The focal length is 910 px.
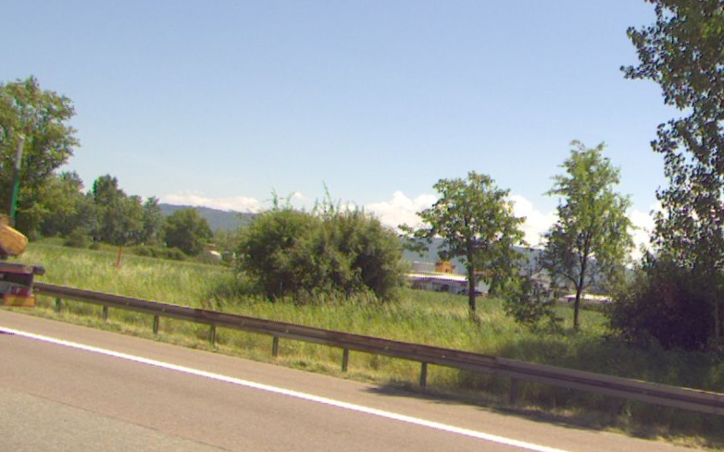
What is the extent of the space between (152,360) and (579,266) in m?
11.1

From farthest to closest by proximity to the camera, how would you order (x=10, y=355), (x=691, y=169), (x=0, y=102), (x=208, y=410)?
(x=0, y=102) > (x=691, y=169) > (x=10, y=355) > (x=208, y=410)

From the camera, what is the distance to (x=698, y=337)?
767 inches

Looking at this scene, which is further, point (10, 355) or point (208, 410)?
point (10, 355)

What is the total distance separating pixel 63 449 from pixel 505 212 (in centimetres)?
1798

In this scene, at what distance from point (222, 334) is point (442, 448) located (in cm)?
1396

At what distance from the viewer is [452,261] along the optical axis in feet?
81.3

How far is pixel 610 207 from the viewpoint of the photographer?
2178 cm

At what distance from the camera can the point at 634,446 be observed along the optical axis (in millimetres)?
11704

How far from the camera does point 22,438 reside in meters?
8.22

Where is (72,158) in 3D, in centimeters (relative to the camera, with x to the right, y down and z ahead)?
(-1114, -245, 4065)

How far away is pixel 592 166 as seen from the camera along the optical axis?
23.2 meters

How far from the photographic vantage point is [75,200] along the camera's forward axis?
3969cm

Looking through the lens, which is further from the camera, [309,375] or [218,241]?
[218,241]

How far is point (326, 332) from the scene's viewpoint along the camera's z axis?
2210 centimetres

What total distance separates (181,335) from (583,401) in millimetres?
11062

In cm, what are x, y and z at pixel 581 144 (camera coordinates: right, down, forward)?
(577, -212, 2382)

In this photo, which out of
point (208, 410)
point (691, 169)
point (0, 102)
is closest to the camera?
point (208, 410)

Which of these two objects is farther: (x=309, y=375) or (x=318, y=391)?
(x=309, y=375)

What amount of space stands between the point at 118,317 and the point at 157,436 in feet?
58.9

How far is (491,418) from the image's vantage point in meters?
13.4

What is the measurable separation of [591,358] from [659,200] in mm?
3862

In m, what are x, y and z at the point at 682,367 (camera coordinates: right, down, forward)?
(6.10, 2.58, 16.64)
